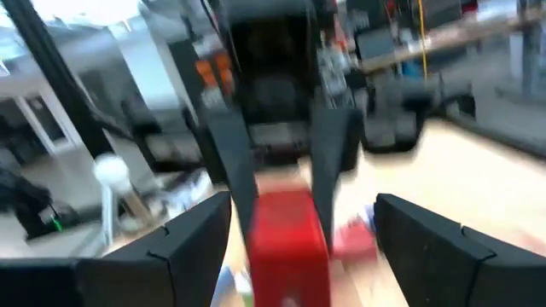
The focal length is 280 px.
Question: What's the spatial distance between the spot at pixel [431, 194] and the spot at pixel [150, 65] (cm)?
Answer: 509.8 cm

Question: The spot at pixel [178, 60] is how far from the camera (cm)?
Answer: 426.5 cm

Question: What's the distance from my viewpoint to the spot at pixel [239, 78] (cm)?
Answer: 17.3 cm

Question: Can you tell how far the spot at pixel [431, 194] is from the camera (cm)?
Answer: 38.6 cm

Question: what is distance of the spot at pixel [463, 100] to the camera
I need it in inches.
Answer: 23.3 in

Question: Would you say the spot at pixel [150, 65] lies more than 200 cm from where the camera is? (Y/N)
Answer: Y

